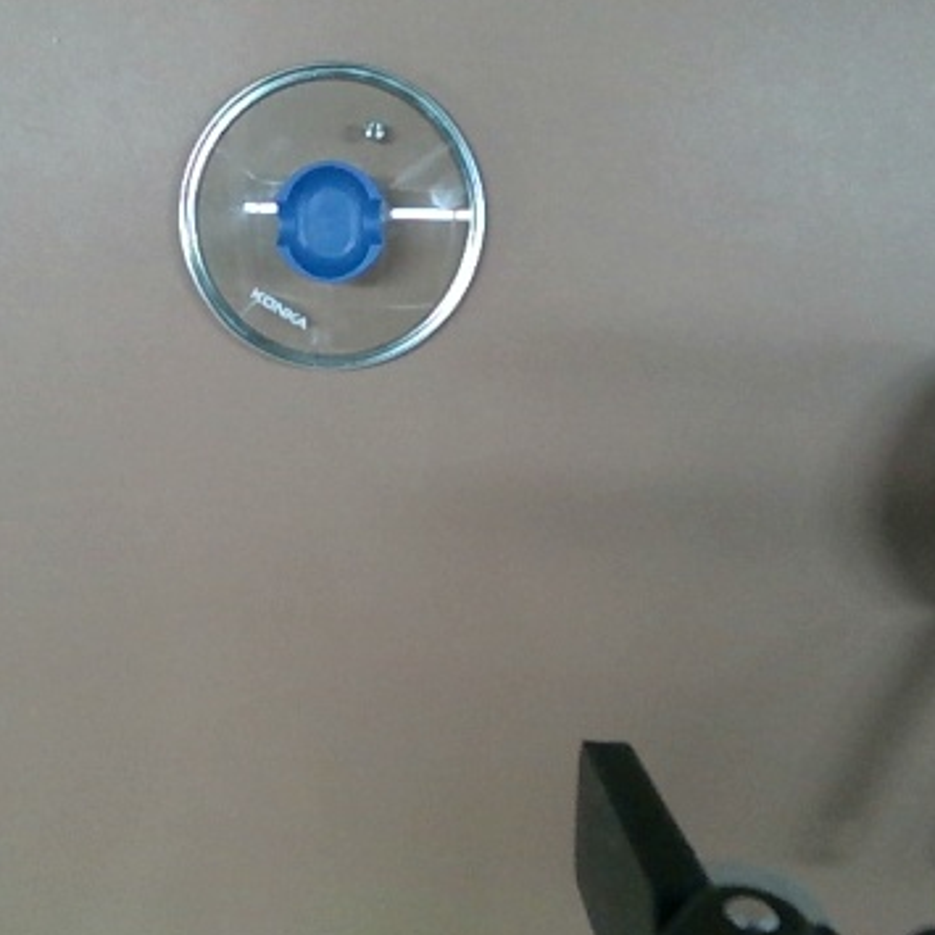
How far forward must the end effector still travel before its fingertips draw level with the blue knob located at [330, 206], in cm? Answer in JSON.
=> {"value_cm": 37.5}
